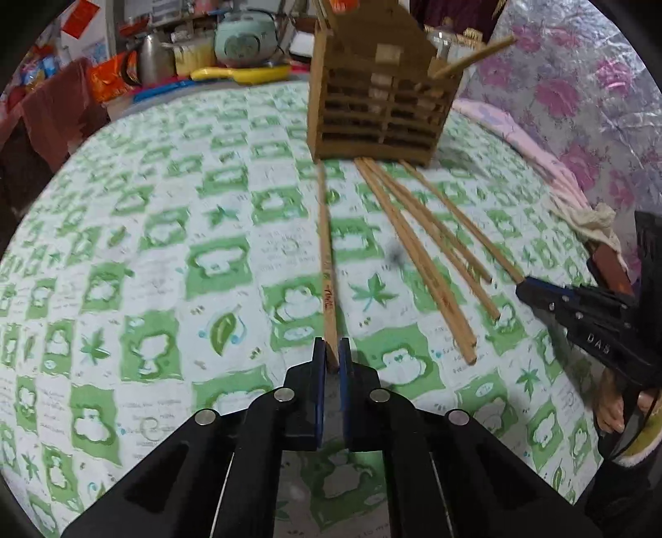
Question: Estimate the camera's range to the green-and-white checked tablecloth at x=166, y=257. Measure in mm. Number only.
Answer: 150

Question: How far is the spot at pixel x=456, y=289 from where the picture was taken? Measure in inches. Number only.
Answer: 6.8

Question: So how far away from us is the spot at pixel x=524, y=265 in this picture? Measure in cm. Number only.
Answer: 20.2

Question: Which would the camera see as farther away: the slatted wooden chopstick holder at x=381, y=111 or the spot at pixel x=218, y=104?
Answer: spot at pixel x=218, y=104

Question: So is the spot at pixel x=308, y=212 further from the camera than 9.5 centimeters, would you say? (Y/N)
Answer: Y

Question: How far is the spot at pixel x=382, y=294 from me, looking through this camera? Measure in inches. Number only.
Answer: 6.3

